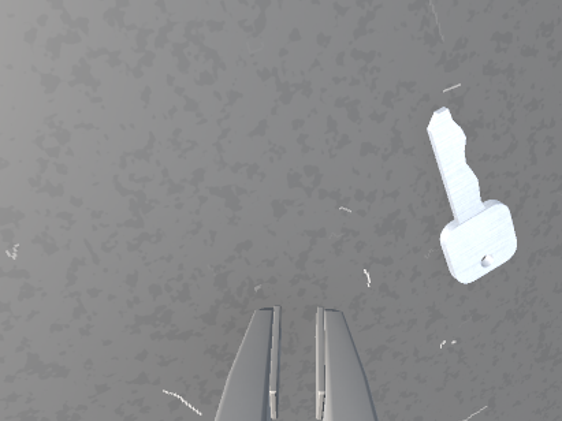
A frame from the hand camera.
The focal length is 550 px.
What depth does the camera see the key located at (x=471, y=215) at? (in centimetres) Approximately 13.5 centimetres.
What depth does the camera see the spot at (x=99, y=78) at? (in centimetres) Approximately 9.8 centimetres.
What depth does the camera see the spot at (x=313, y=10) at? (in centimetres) Approximately 10.4 centimetres.
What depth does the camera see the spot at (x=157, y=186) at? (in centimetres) Approximately 11.0 centimetres.
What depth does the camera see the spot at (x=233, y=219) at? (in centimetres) Approximately 11.8 centimetres.
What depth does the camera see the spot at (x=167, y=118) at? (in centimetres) Approximately 10.5 centimetres.
